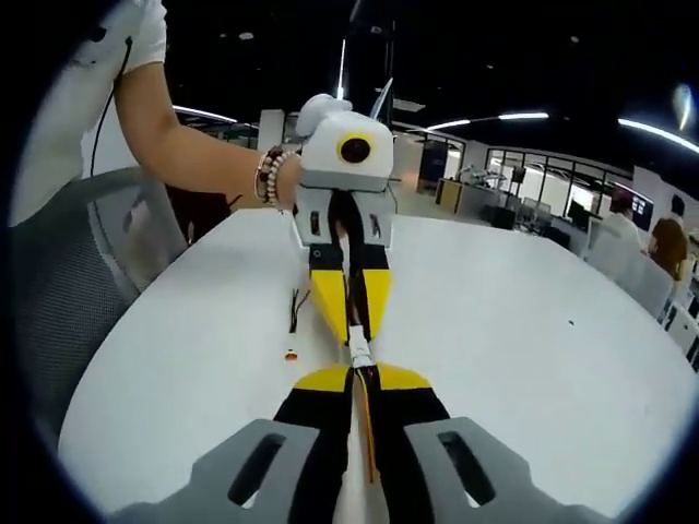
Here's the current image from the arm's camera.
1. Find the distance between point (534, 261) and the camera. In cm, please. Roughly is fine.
45 centimetres, roughly.
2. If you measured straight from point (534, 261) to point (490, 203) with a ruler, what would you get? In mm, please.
Close to 4909 millimetres.
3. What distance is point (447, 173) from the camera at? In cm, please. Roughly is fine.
Depth: 546 centimetres.
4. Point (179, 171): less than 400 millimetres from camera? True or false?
True.
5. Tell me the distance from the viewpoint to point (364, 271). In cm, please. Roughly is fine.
It's about 16 centimetres away.
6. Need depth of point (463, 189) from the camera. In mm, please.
Its depth is about 4355 millimetres.
